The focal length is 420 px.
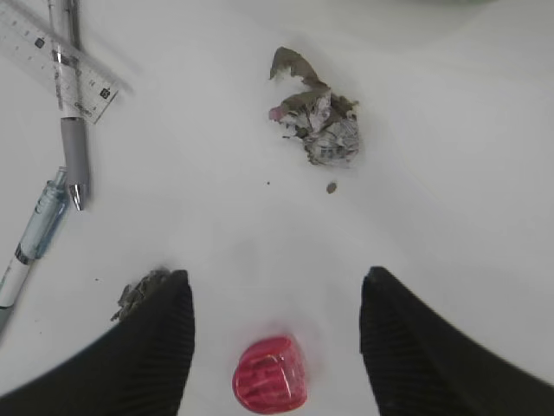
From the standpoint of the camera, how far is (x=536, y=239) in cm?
23.7

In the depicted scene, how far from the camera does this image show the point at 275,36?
0.249 metres

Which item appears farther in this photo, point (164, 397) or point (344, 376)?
point (344, 376)

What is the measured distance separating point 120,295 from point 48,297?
4.8cm

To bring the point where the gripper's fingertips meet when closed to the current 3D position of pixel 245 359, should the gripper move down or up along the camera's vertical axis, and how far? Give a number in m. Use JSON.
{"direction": "down", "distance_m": 0.071}

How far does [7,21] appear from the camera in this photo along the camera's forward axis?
266mm

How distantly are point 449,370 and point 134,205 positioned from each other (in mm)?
226

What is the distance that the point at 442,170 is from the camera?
0.792ft

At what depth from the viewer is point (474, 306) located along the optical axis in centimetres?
24.2

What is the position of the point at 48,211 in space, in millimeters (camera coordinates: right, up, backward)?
(-140, -12, -260)

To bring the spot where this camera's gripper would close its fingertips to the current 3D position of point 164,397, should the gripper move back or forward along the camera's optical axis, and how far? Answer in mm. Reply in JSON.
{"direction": "back", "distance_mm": 29}

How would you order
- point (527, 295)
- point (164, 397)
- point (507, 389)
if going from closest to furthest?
point (507, 389) < point (164, 397) < point (527, 295)

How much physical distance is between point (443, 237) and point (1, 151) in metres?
0.274

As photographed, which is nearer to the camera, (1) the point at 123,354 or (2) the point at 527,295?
(1) the point at 123,354

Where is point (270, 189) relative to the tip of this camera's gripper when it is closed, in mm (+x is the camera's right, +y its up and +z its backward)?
(-4, 27, -132)

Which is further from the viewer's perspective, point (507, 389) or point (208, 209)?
point (208, 209)

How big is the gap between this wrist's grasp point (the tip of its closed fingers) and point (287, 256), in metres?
0.133

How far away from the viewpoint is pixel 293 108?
230mm

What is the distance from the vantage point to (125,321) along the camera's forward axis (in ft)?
0.295

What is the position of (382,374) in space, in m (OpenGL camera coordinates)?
(0.024, -0.043, -0.101)

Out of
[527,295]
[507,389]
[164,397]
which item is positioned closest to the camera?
[507,389]

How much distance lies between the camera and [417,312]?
92 millimetres

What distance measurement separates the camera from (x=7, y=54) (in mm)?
266

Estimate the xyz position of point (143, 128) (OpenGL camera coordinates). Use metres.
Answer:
(-0.083, 0.038, -0.260)

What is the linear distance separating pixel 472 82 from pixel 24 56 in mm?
267

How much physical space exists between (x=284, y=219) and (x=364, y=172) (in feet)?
0.179

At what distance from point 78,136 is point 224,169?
3.52 inches
